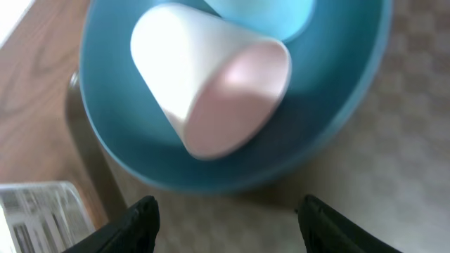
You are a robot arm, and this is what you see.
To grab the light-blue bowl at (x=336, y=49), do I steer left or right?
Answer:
Right.
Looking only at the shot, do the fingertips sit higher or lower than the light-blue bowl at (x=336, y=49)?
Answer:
Lower.
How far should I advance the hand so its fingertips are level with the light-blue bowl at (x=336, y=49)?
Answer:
0.071 metres.
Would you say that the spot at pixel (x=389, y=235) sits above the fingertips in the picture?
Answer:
No.
